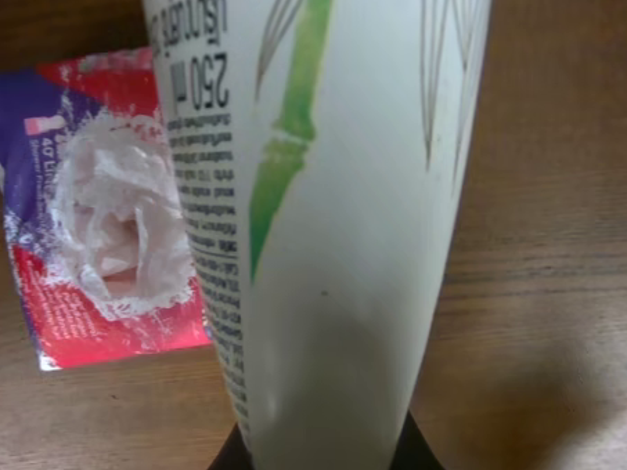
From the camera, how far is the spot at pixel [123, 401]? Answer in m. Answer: 0.271 meters from the camera.
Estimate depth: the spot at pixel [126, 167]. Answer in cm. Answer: Around 17.9 centimeters.
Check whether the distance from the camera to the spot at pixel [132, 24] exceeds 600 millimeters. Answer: Nope
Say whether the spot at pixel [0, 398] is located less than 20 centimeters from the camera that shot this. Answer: Nope
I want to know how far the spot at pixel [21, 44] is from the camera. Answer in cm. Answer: About 23.2 centimeters.
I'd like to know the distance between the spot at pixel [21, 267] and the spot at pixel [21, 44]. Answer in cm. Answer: Approximately 12.0 centimeters.
